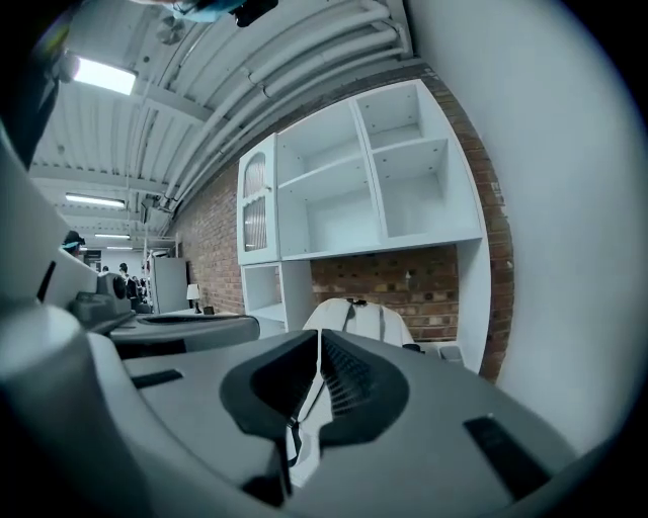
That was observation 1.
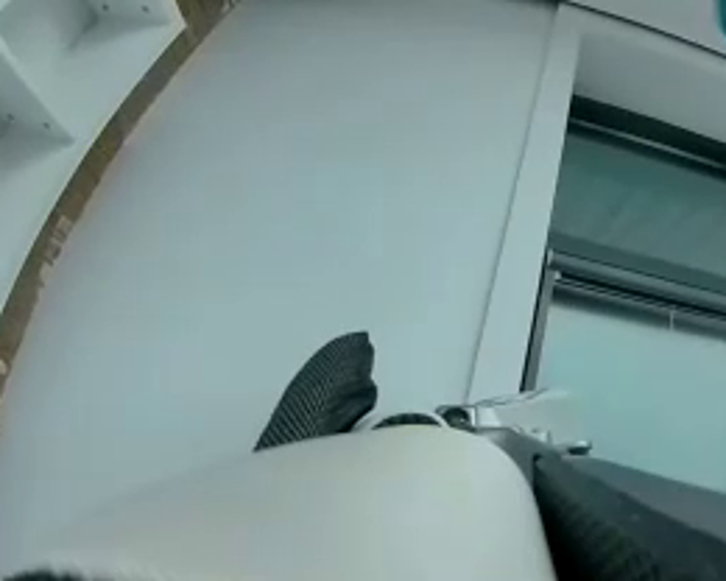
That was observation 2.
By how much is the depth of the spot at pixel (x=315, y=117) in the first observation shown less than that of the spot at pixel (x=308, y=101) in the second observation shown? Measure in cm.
55.7
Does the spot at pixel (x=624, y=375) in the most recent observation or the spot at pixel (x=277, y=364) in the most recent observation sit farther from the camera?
spot at pixel (x=624, y=375) in the most recent observation
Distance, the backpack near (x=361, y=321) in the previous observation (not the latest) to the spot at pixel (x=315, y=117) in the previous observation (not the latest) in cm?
85.5
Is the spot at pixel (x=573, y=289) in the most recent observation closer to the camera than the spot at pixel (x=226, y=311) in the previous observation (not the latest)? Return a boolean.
True
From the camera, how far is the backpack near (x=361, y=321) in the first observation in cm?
42.6
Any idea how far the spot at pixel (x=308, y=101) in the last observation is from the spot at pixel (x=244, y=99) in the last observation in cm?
18.9
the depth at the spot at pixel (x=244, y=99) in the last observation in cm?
115.9
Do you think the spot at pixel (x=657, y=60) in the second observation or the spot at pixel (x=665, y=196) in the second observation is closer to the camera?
spot at pixel (x=657, y=60) in the second observation
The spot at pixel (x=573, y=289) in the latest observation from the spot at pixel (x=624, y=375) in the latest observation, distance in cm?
30.2
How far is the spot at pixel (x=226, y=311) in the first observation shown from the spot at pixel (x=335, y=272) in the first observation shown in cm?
133.0
